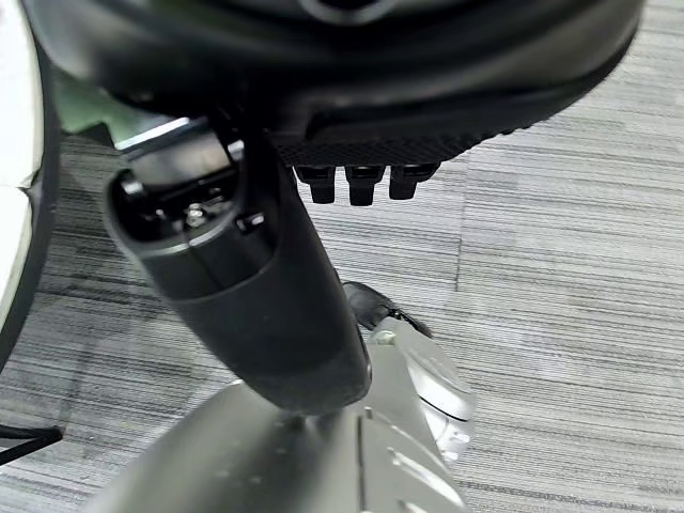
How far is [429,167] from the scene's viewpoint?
95mm

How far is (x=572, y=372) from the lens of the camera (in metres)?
0.592

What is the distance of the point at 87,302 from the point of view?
0.654 m

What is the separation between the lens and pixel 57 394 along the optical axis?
0.641m

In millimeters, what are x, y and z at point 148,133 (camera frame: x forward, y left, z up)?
(51, 31, 21)

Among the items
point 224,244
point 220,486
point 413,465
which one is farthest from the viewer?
point 413,465

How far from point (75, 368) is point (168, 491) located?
0.745 meters

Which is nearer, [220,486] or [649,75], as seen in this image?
[220,486]

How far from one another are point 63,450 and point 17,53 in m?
0.695

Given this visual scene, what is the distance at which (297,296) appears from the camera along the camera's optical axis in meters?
0.071

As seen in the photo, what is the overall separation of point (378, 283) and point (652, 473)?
1.949 ft

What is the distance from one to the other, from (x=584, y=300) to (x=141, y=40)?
742 mm

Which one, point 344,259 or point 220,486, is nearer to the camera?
point 220,486

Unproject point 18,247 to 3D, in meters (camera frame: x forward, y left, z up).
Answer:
(0.294, 0.296, 0.017)

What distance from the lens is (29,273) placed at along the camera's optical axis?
31.2cm

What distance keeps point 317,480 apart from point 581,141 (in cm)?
77.9

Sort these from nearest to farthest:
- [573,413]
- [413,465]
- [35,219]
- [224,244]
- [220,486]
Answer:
[224,244] → [220,486] → [413,465] → [35,219] → [573,413]

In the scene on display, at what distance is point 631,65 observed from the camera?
0.640 meters

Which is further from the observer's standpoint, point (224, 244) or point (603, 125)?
point (603, 125)

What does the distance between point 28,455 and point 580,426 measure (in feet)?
3.494

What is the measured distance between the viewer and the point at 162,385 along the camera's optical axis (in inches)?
24.80

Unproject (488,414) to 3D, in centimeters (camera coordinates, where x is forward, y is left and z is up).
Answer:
(59.5, -27.1, -27.1)

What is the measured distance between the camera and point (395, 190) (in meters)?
0.127
